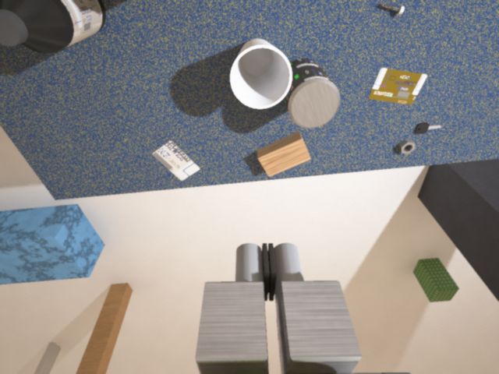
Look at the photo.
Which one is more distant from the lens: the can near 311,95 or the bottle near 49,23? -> The can sits farther back.
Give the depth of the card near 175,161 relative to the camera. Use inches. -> I'd say 22.3 inches.
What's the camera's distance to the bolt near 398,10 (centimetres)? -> It's 40.3 centimetres away.
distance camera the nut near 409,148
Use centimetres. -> The camera is 55.8 centimetres from the nut near 409,148.
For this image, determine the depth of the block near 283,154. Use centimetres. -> Somewhere near 52.9 centimetres.
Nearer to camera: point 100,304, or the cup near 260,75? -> Looks like the cup near 260,75.
